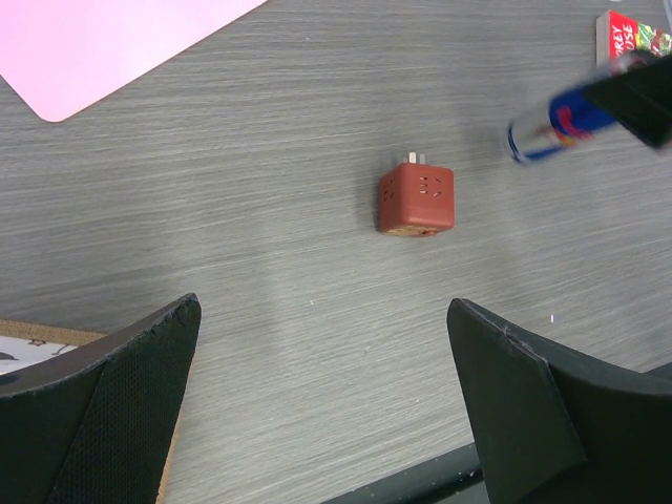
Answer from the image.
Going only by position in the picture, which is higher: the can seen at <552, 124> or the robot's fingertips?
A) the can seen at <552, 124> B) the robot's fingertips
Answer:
A) the can seen at <552, 124>
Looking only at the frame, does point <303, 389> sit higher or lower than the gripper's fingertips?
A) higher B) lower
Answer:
B) lower
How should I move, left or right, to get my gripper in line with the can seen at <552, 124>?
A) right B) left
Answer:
A) right
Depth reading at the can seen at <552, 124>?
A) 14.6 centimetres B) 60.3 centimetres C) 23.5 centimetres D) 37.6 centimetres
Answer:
D) 37.6 centimetres
